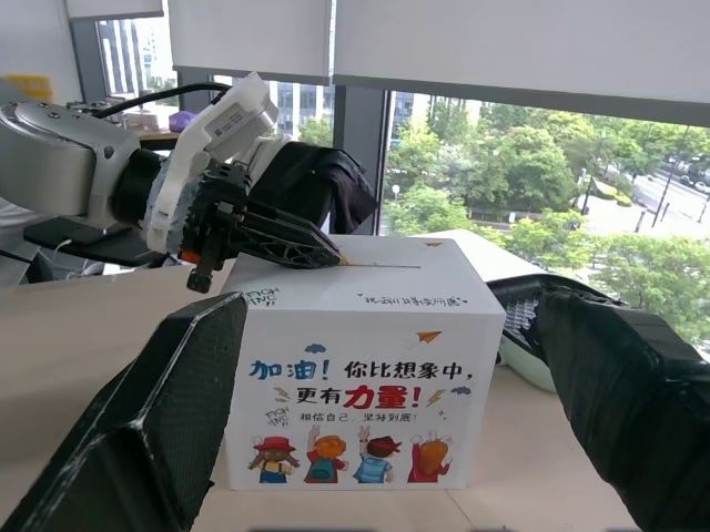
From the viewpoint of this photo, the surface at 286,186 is 90.1 centimeters away.
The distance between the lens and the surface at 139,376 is 6.4 centimeters.
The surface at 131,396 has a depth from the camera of 6.1 centimeters.
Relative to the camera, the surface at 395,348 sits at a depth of 23.8 centimeters.
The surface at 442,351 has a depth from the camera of 23.8 centimeters.
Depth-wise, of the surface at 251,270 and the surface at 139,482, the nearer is the surface at 139,482.
